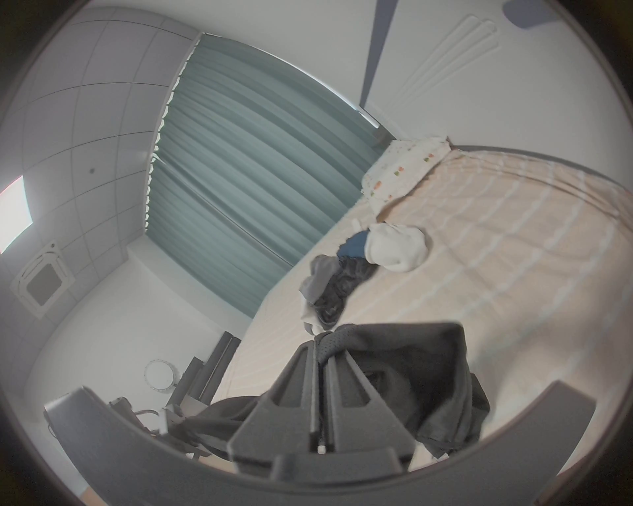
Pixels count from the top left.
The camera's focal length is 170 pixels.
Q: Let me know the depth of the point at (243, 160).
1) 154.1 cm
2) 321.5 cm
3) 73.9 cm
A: 1)
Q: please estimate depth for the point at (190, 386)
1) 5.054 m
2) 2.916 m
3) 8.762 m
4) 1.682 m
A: 4)
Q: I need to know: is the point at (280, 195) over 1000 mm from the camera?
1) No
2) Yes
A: 2)
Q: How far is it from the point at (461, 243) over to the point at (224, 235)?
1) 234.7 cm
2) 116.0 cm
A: 1)
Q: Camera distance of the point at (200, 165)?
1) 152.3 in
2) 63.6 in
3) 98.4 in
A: 2)
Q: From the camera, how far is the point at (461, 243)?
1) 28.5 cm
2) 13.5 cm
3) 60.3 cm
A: 1)
